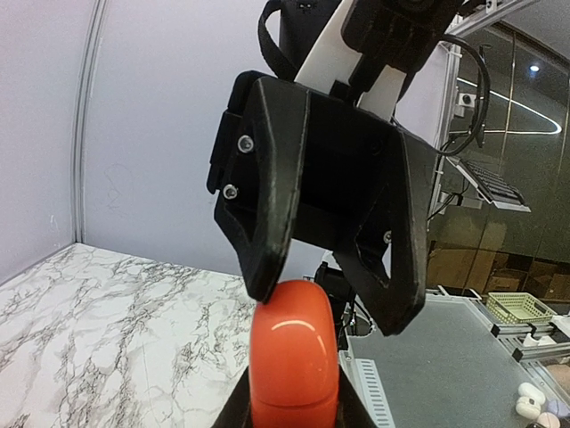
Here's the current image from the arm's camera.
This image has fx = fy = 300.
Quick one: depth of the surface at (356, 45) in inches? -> 4.3
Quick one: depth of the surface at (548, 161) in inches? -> 89.7
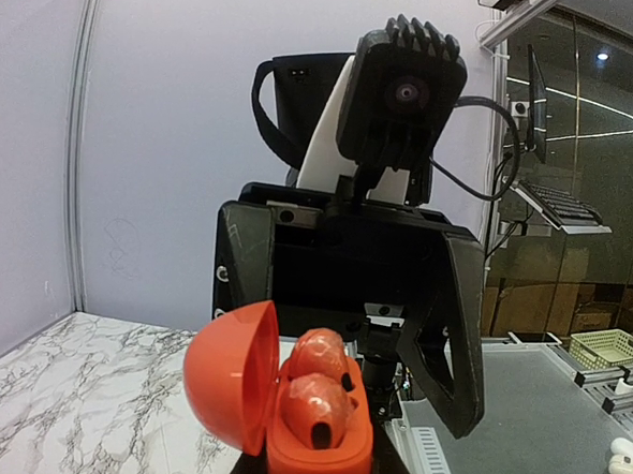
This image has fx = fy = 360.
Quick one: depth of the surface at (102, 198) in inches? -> 31.8
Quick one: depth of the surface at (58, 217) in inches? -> 29.8
